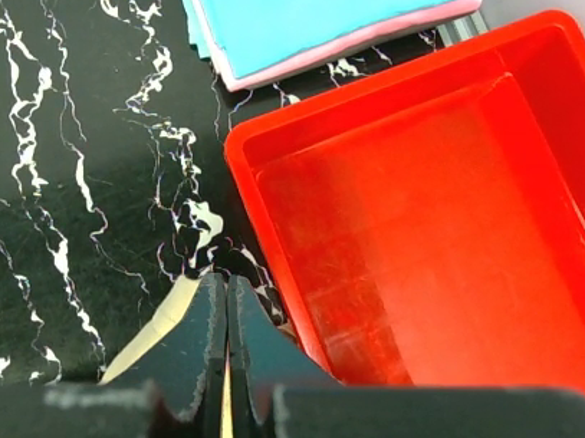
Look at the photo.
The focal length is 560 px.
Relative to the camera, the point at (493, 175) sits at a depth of 50.8 centimeters.
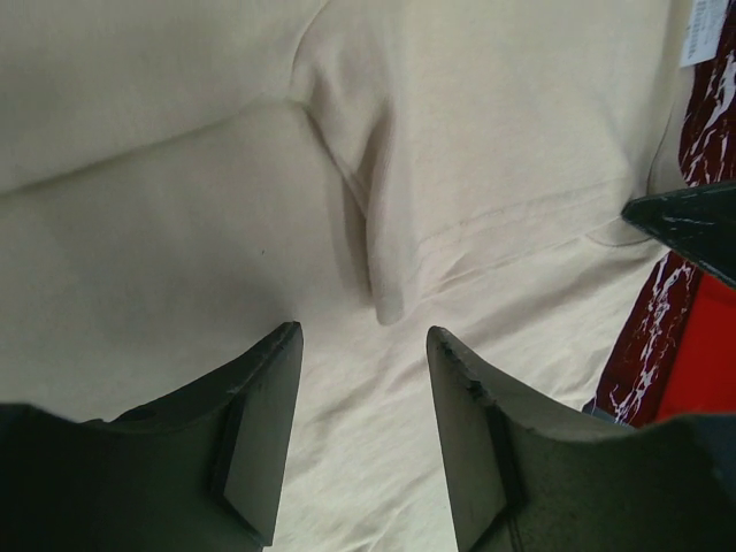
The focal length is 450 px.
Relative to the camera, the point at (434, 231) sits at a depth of 17.4 centimeters.
